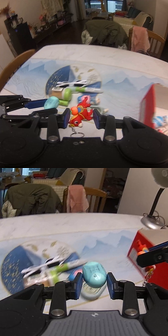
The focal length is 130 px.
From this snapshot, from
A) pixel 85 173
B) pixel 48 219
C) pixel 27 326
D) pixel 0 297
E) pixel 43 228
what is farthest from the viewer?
pixel 85 173

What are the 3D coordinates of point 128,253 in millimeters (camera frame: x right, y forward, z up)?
(156, 420, -6)

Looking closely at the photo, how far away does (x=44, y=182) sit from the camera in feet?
7.084

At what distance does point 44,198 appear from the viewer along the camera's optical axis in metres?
1.078

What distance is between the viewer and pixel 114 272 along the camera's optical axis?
0.364 meters

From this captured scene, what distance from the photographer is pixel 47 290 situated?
0.319 ft

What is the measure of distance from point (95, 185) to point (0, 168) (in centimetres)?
393.2

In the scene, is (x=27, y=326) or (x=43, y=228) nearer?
(x=27, y=326)

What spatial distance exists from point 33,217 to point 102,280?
0.526m

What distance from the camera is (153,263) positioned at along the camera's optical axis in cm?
12.3

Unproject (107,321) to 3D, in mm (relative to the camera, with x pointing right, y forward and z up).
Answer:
(11, 54, -35)

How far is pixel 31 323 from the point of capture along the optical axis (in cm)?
5.1

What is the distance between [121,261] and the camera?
0.407 m

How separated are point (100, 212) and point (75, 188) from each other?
0.390 m

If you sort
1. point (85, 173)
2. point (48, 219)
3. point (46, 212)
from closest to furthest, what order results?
1. point (48, 219)
2. point (46, 212)
3. point (85, 173)

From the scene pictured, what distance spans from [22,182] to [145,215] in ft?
9.928

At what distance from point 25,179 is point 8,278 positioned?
3715 millimetres

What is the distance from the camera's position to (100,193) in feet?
3.803

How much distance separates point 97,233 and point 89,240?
0.209 ft

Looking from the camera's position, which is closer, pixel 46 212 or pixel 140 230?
pixel 140 230

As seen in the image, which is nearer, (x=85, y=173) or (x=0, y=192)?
(x=85, y=173)

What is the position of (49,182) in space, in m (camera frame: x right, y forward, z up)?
(-0.723, 2.202, 1.392)

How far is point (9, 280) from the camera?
11.05 inches
